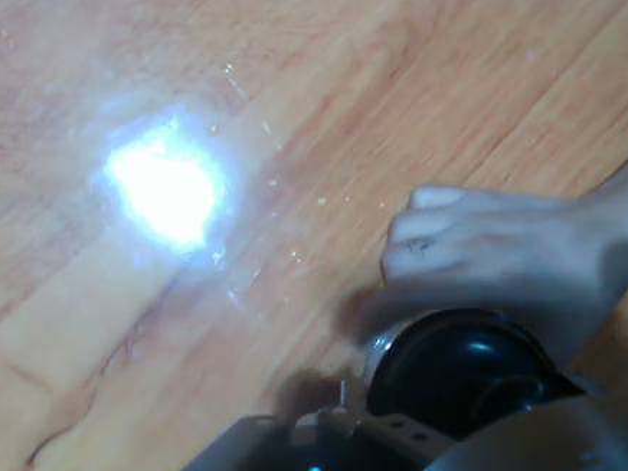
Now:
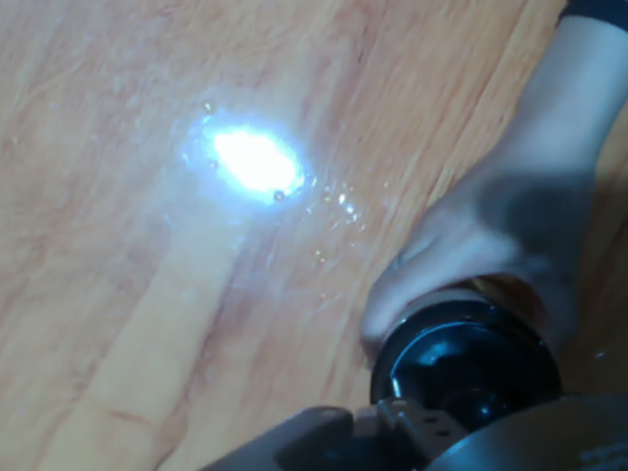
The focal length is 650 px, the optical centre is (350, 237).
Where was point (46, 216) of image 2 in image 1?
[9, 127]
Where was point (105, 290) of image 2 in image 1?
[50, 227]
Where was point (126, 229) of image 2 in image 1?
[95, 168]
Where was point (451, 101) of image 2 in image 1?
[467, 144]
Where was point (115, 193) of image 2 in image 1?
[96, 127]
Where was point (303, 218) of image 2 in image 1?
[289, 213]
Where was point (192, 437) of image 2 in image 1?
[95, 416]
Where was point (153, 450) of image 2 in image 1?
[45, 420]
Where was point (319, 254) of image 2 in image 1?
[295, 255]
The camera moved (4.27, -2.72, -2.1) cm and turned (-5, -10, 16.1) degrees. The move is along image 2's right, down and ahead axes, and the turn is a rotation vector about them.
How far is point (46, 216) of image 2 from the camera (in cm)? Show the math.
In image 1: (9, 127)
Lens distortion: small
Without the rotation = (9, 127) rotated by (5, 10, -16.1) degrees = (115, 157)
Shift in x = 115 − 46 = 69 px
Pixels from centre = 115 − 350 = -235 px
Depth = (focal length × move right − pixels from centre × move ahead) / shift = (650 × 4.27 − (-235) × (-2.1)) / 69 = (2775.5 − 493.5) / 69 = 2282 / 69 = 33.1 cm
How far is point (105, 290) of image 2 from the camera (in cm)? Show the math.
In image 1: (50, 227)
Lens distortion: small
Without the rotation = (50, 227) rotated by (5, 10, -16.1) degrees = (178, 236)
Shift in x = 178 − 105 = 73 px
Pixels from centre = 178 − 350 = -172 px
Depth = (focal length × move right − pixels from centre × move ahead) / shift = (650 × 4.27 − (-172) × (-2.1)) / 73 = (2775.5 − 361.2) / 73 = 2414.3 / 73 = 33.1 cm
